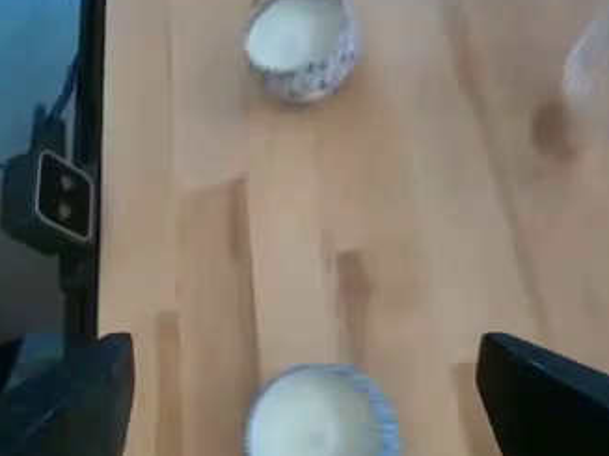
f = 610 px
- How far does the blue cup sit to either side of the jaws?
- About 1.3 cm right.
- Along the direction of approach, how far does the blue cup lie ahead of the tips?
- It's 10.5 cm.
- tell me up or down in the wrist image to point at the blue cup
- Down, toward the blue cup.
